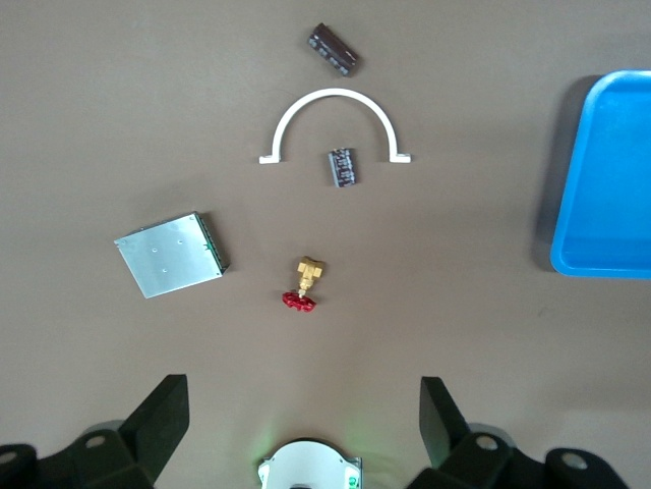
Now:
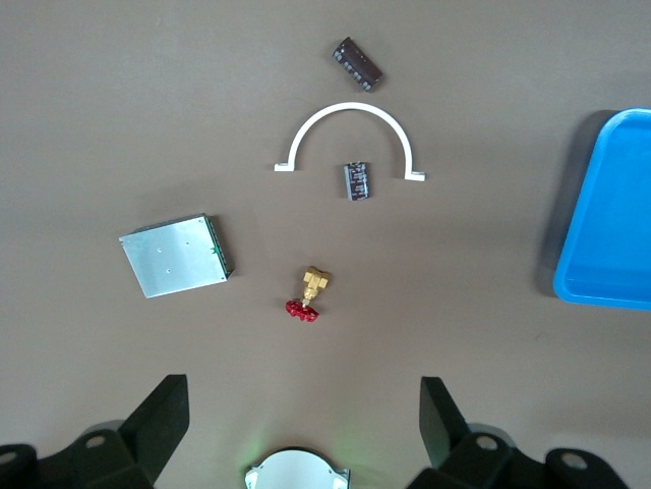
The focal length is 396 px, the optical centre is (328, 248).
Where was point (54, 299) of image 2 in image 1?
[59, 305]
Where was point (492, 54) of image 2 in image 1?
[469, 28]
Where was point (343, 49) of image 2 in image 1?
[317, 35]
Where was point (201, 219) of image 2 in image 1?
[192, 217]
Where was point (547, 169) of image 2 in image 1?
[535, 141]
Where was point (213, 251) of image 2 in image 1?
[206, 247]
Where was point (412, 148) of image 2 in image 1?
[395, 130]
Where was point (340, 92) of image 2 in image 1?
[318, 79]
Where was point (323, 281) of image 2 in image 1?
[318, 271]
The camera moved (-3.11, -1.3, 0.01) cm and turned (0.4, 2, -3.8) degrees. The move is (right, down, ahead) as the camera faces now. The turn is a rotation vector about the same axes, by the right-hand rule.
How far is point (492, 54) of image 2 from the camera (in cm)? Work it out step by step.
Same point in image 1: (469, 28)
Lens distortion: small
Without the rotation = (469, 28) rotated by (-0.4, -2, 3.8) degrees = (467, 43)
Disparity in x = 467 - 492 = -25 px
Pixels from centre = 467 - 328 = 139 px
Depth = (focal length * move right - pixels from centre * move ahead) / disparity = (396 * (-3.11) - 139 * 0.01) / (-25) = (-1231.56 - 1.39) / (-25) = -1232.95 / (-25) = 49.3 cm
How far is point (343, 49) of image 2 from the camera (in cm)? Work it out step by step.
Same point in image 1: (317, 35)
Lens distortion: small
Without the rotation = (317, 35) rotated by (-0.4, -2, 3.8) degrees = (317, 38)
Disparity in x = 317 - 343 = -26 px
Pixels from centre = 317 - 328 = -11 px
Depth = (focal length * move right - pixels from centre * move ahead) / disparity = (396 * (-3.11) - (-11) * 0.01) / (-26) = (-1231.56 - (-0.11)) / (-26) = -1231.45 / (-26) = 47.4 cm
